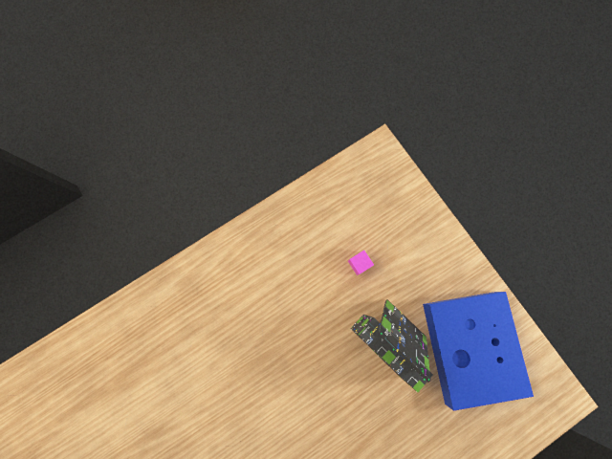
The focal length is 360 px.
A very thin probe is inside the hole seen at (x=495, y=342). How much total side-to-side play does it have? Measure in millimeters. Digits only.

13

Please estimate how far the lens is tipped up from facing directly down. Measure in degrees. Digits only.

11

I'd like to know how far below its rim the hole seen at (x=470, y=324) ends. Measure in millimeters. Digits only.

5

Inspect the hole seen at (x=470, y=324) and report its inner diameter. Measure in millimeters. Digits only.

17

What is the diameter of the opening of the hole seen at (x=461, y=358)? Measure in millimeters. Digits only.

27

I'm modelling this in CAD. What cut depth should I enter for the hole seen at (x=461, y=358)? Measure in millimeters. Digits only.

11

